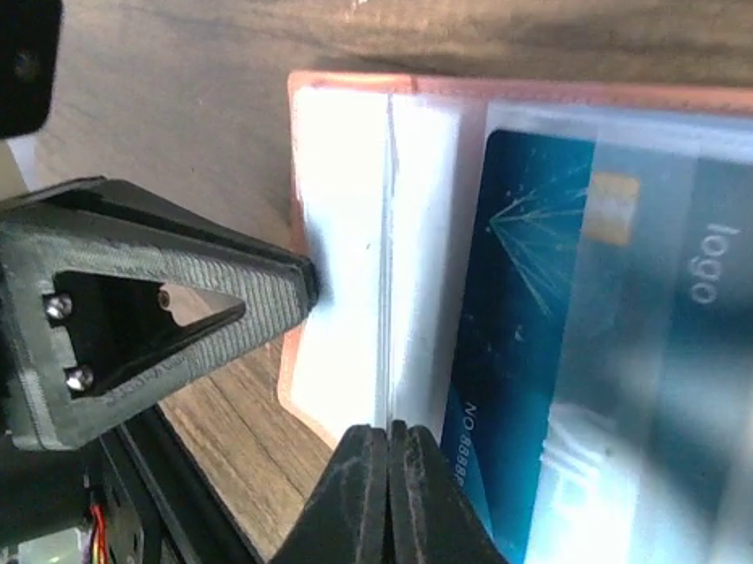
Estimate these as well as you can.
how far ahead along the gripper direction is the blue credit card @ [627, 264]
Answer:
1.4 centimeters
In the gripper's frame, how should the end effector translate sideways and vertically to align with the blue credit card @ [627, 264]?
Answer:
right by 3.7 centimeters, then up by 2.7 centimeters
